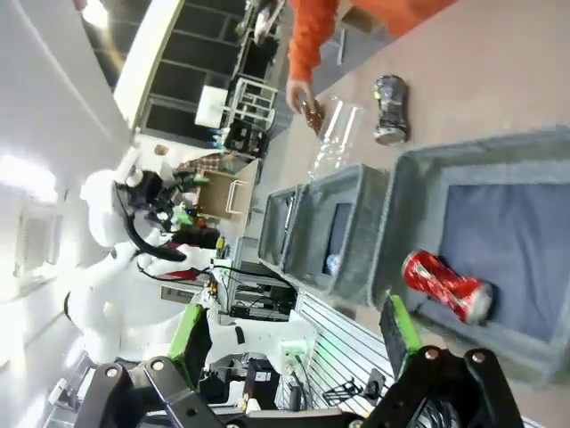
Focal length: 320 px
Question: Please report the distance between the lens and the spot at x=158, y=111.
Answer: about 183.2 inches

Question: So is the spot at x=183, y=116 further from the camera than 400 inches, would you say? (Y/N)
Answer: N

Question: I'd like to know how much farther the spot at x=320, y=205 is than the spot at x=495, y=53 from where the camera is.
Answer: about 15.8 inches

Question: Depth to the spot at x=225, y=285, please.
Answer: about 90.4 inches

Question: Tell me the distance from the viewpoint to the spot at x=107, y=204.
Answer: about 24.1 inches

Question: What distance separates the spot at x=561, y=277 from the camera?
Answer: about 9.2 inches

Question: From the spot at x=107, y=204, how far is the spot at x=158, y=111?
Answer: about 183.8 inches

